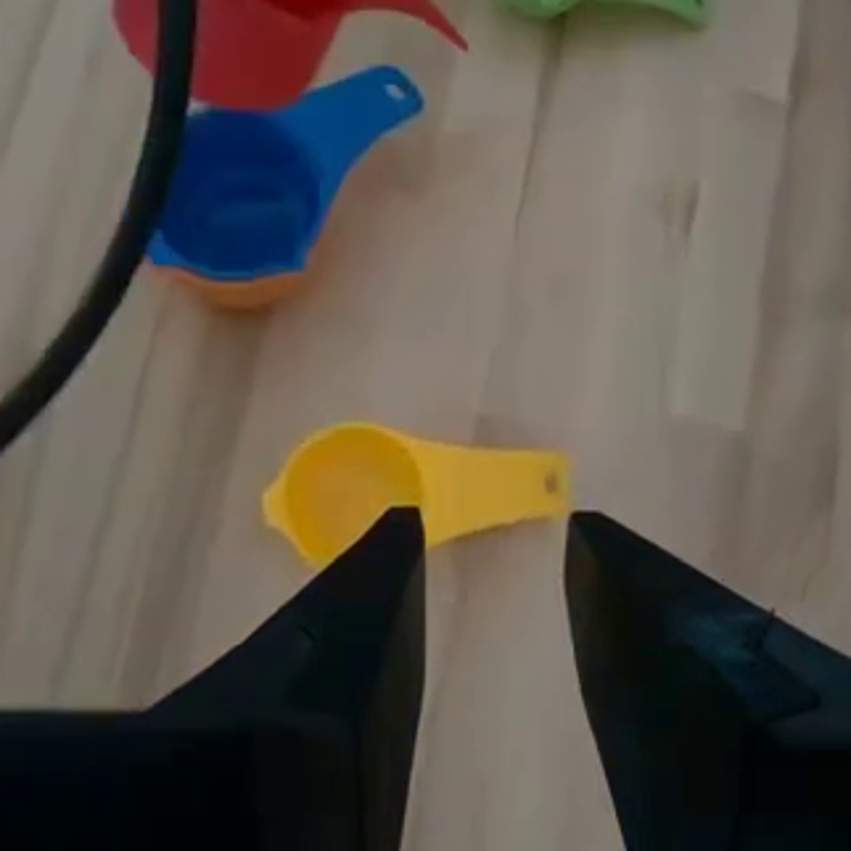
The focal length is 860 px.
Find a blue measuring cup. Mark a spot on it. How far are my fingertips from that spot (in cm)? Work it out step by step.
Where the fingertips would meet: pixel (510, 559), depth ≈ 11.0 cm
Blue measuring cup: pixel (262, 159), depth ≈ 39.0 cm
Forward = object depth - fingertip depth = 39.0 - 11.0 = 28.0 cm
Right of the fingertips ≈ -8.7 cm
Down from the fingertips ≈ -13.3 cm
Distance = √(forward² + right² + down²) = √(28.0² + (-8.7)² + (-13.3)²) = 32.2 cm
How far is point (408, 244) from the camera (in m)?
0.43
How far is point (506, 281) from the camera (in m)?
0.43
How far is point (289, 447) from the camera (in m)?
0.41
